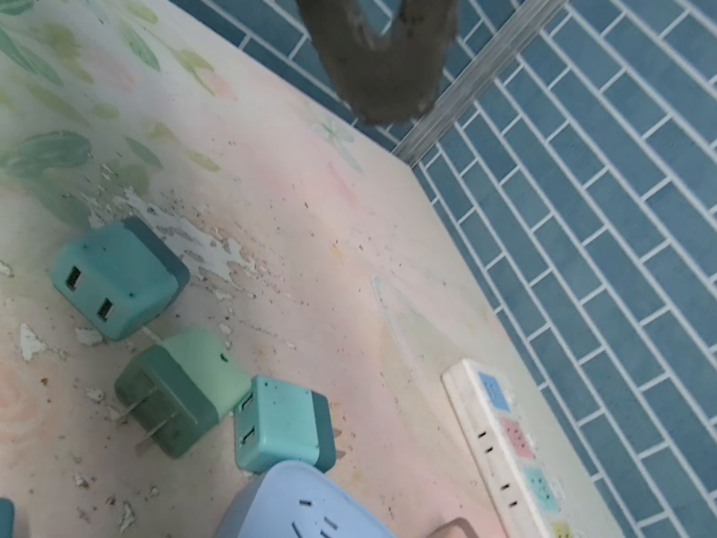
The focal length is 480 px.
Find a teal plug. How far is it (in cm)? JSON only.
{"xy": [119, 272], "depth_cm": 20.9}
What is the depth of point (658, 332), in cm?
57.5
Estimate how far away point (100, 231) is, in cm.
21.4
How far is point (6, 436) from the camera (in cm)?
16.8
